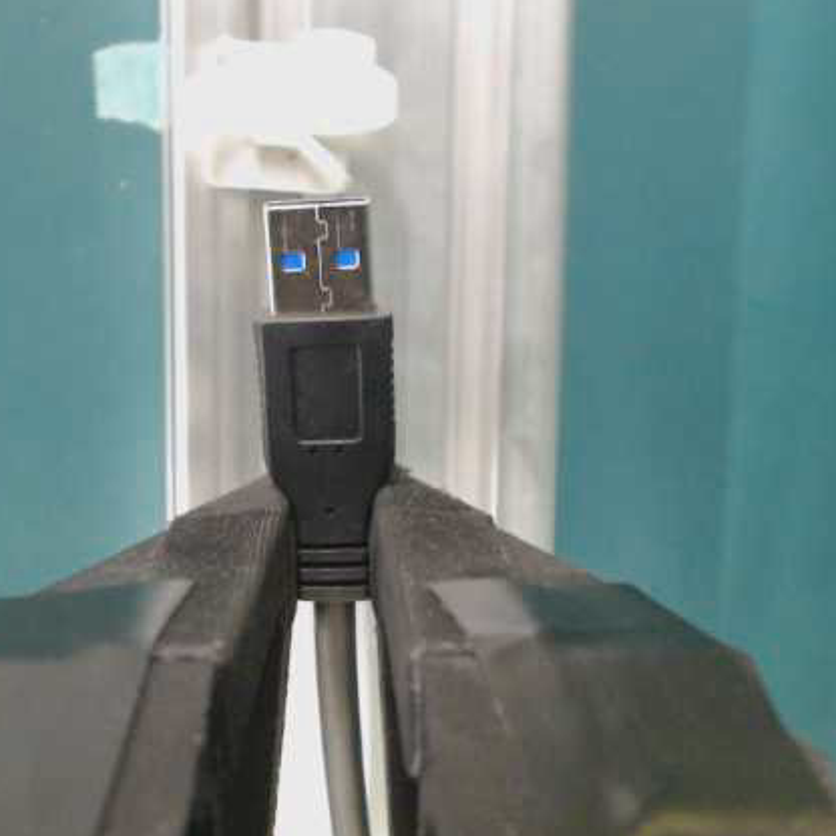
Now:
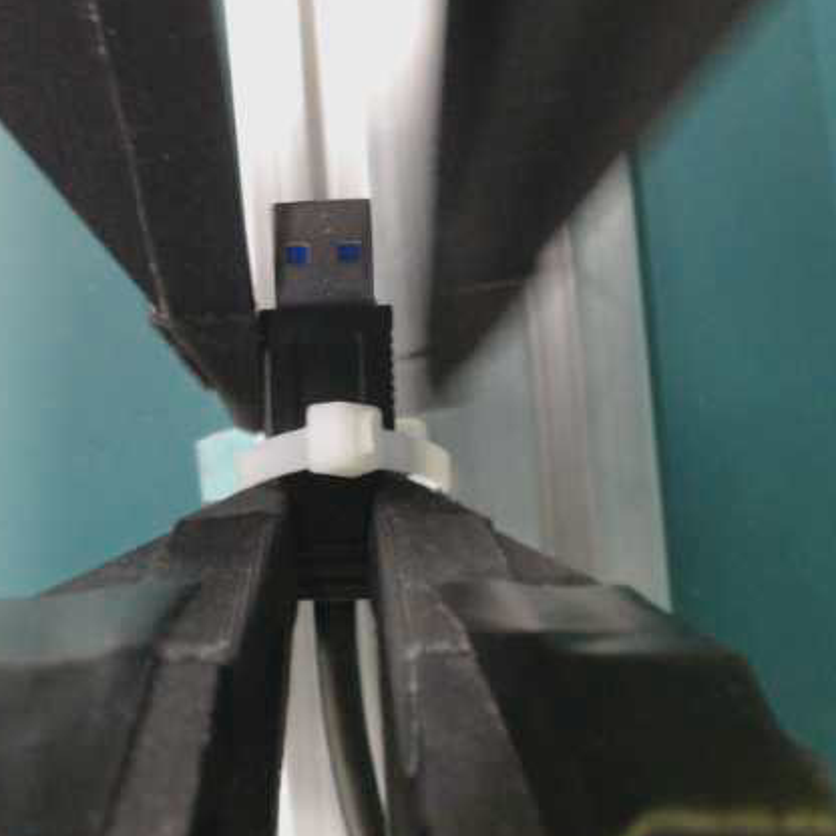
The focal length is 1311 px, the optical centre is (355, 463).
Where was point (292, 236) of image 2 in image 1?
moved
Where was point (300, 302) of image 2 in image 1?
moved
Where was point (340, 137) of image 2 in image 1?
out of view
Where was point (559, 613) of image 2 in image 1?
on the gripper
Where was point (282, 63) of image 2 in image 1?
out of view
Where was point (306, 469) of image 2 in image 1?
moved
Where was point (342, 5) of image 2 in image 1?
out of view
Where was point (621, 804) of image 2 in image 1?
on the gripper
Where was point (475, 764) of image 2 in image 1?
on the gripper
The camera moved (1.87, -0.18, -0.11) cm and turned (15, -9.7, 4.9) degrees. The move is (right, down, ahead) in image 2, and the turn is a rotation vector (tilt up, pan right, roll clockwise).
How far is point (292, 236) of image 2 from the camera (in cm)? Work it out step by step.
Match in image 1: it moved, so can't triangulate
Depth by eye ≈ 13.8 cm
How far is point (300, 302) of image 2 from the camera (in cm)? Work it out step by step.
Match in image 1: it moved, so can't triangulate
Depth by eye ≈ 13.5 cm
